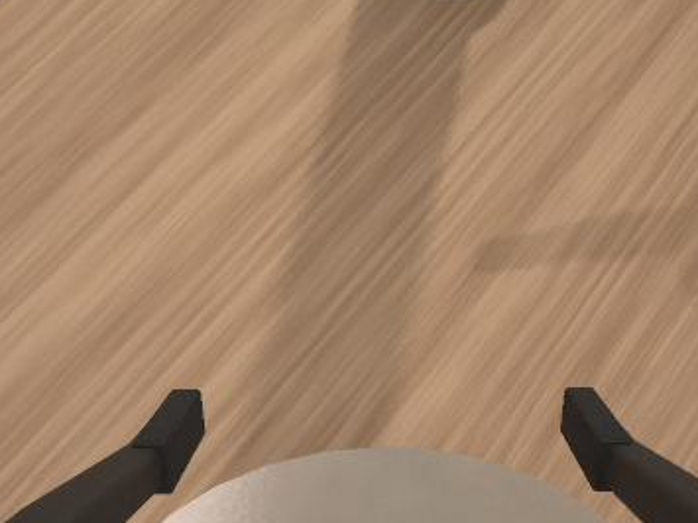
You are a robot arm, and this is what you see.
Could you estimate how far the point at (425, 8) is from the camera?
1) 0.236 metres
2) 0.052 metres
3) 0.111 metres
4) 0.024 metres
1)

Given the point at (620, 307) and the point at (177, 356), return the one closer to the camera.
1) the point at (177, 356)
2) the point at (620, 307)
1)

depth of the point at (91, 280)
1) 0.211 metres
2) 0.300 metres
1)

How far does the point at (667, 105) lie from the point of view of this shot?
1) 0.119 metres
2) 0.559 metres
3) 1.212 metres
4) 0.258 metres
4)

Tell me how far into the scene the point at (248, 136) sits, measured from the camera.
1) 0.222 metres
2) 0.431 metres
1)

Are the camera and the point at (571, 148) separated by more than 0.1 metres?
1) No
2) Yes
2)

